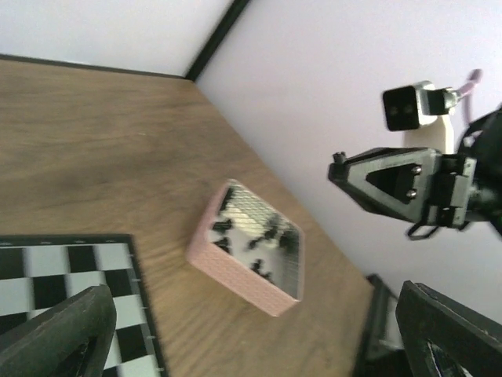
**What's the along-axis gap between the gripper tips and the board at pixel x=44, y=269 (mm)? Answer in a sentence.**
Along where the gripper points, the separation between its tips and the board at pixel x=44, y=269 is 158 millimetres.

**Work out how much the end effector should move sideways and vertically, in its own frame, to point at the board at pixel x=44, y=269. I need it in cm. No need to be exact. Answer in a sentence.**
Aligning the claw with the board at pixel x=44, y=269 in the gripper frame takes 20 centimetres left and 12 centimetres down.

